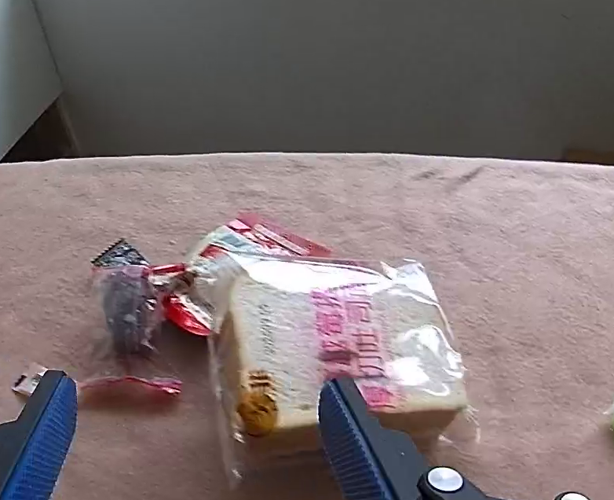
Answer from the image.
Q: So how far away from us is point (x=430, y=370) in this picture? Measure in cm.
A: 20.5 centimeters
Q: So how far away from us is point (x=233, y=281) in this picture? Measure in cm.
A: 21.5 centimeters
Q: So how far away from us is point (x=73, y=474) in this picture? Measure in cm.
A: 19.8 centimeters
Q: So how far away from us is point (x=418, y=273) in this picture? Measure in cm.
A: 24.1 centimeters
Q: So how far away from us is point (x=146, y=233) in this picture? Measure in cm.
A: 32.3 centimeters
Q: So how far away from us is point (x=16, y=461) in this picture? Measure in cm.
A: 6.9 centimeters
